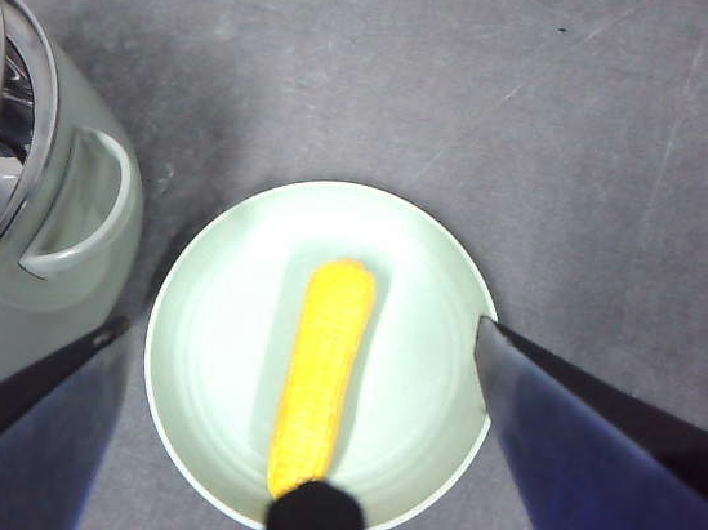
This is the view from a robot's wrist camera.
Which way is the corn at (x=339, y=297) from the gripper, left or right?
right
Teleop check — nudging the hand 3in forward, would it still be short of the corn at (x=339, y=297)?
yes
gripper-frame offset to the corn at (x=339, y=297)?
right: 0.8in, down: 3.3in and forward: 6.7in
